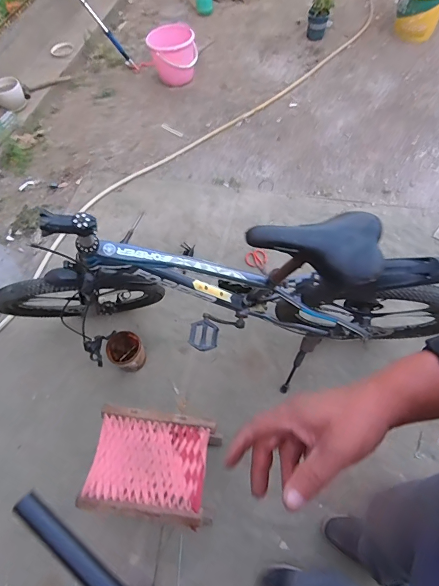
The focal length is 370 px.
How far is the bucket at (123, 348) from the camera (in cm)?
135.3
